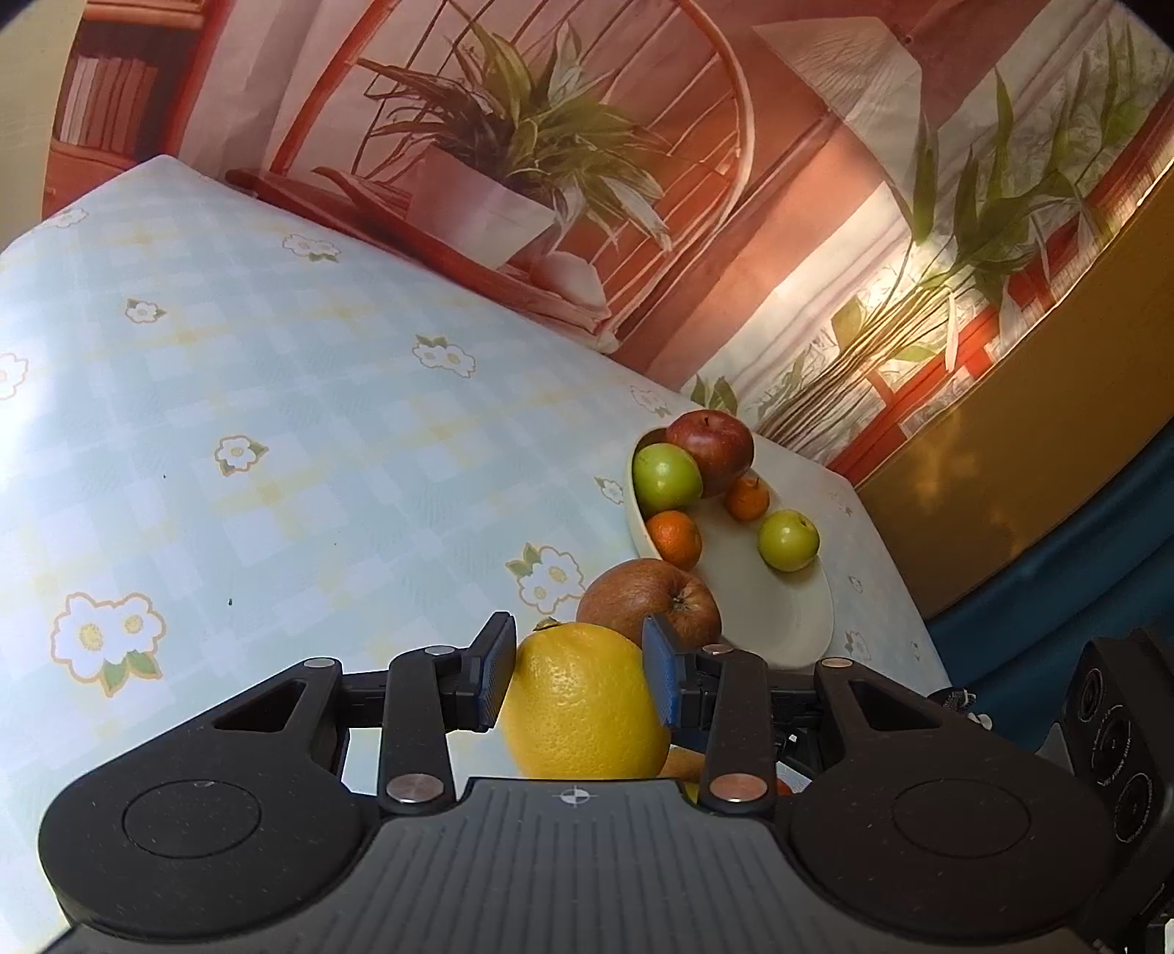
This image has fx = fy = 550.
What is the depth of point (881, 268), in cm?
53.8
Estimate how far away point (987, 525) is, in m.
0.739
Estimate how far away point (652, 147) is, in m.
0.429
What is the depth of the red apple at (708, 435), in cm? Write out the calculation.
Actual size ~ 5.6 cm
Opposite edges: (693, 411), (736, 479)
Apparent size = sqrt((736 - 693)**2 + (479 - 411)**2) = 80 px
Distance from the camera = focal length * actual size / apparent size = 550 * 5.6 / 80 = 38.5 cm
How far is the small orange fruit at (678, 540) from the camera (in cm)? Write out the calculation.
Actual size ~ 3.6 cm
Opposite edges: (662, 511), (693, 567)
Apparent size = sqrt((693 - 662)**2 + (567 - 511)**2) = 64 px
Distance from the camera = focal length * actual size / apparent size = 550 * 3.6 / 64 = 30.9 cm
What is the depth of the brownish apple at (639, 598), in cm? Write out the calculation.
Actual size ~ 6.1 cm
Opposite edges: (594, 581), (721, 631)
Apparent size = sqrt((721 - 594)**2 + (631 - 581)**2) = 136 px
Distance from the camera = focal length * actual size / apparent size = 550 * 6.1 / 136 = 24.7 cm
